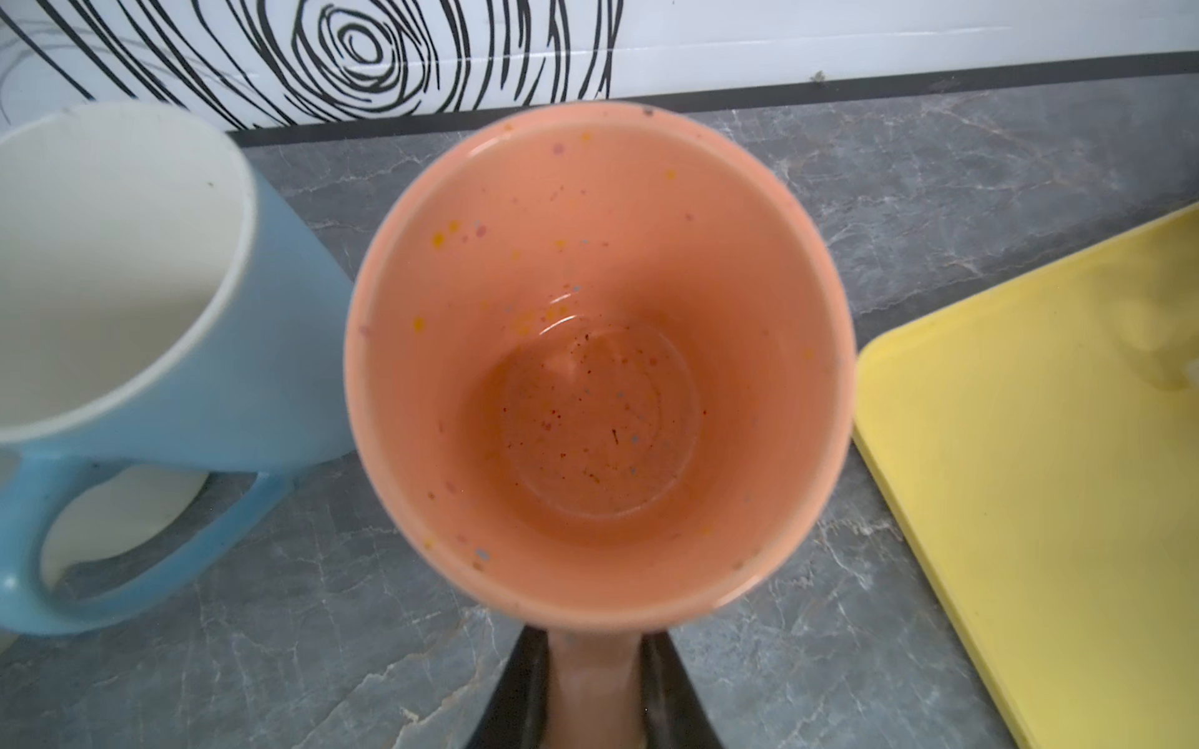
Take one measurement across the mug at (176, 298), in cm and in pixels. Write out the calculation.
Real span: about 12.1 cm
Endpoints: (176, 108), (176, 588)
Span in the image = 588 - 108 = 480 px
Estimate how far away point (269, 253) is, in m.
0.103
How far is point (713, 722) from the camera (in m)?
0.156
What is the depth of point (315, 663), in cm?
16.0
